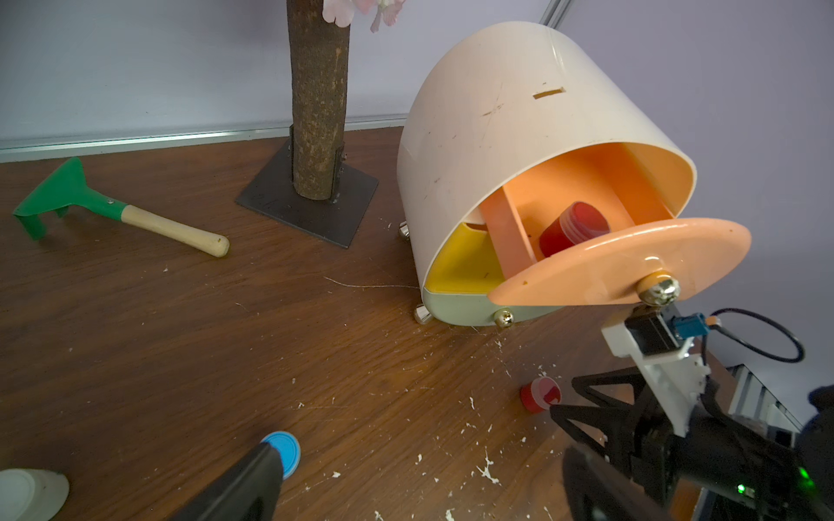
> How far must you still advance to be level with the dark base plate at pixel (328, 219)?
About 0.321 meters.
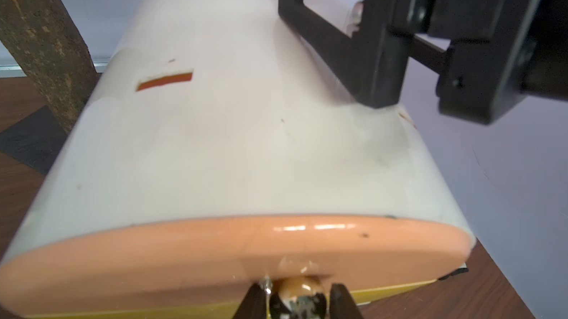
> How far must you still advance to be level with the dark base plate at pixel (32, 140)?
About 0.201 meters.
